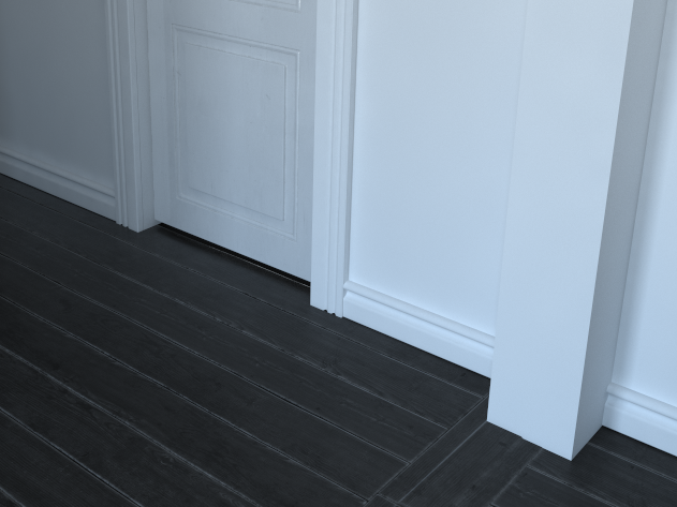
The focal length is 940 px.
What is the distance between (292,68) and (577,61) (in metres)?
1.05

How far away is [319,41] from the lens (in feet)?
8.49

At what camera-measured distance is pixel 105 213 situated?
3.48 meters

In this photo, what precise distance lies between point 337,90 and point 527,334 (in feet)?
2.76

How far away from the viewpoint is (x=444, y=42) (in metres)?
2.38

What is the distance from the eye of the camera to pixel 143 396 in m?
2.49

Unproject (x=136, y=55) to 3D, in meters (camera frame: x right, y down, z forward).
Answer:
(-0.68, -0.67, 3.12)

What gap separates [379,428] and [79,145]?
5.65 ft

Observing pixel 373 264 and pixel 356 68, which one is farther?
pixel 373 264

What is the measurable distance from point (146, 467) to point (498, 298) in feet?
3.28

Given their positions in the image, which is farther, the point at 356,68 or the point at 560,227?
the point at 356,68

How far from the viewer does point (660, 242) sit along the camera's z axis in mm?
2228

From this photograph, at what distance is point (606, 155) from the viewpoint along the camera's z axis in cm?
202

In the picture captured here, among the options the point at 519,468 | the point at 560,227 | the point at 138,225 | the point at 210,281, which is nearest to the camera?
the point at 560,227

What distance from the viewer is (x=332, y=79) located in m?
2.61

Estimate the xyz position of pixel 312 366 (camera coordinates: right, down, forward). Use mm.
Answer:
(-73, 307, 2657)

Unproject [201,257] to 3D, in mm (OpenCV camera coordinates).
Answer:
(-470, 14, 3226)

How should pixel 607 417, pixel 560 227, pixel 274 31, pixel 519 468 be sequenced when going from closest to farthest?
pixel 560 227 < pixel 519 468 < pixel 607 417 < pixel 274 31

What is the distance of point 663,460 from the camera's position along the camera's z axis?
236 cm

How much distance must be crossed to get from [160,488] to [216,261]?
1141 mm

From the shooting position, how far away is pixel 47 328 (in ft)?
9.10

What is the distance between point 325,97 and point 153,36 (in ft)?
2.65

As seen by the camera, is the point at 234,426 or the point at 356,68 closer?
the point at 234,426
